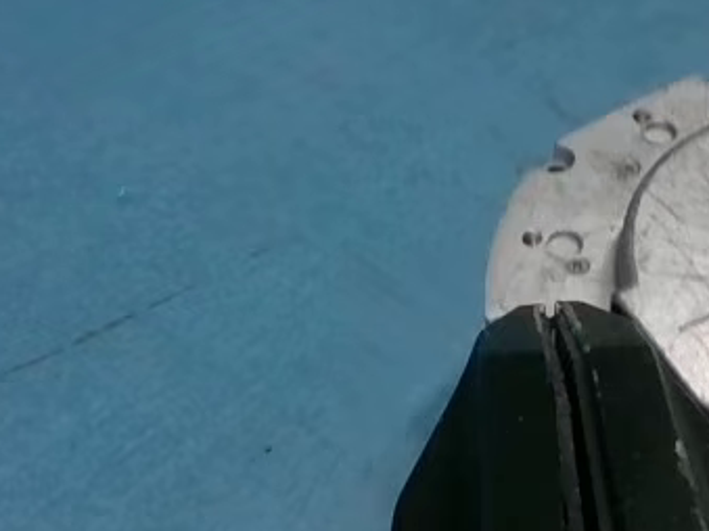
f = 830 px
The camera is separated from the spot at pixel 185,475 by 13.0 centimeters.
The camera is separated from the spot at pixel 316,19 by 23.7 centimeters.
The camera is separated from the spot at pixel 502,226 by 11.8 centimeters.
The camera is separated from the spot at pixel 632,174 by 11.8 centimeters.
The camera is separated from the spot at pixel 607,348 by 8.2 centimeters.
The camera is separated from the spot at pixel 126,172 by 18.3 centimeters.
